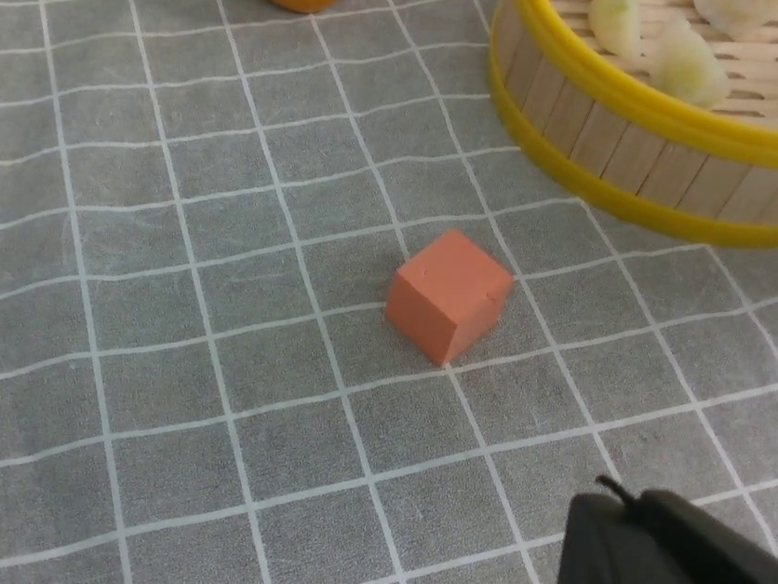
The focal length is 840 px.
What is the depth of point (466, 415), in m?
0.341
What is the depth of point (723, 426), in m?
0.348
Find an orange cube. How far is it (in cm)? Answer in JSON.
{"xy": [448, 295], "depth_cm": 33.1}
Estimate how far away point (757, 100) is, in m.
0.415
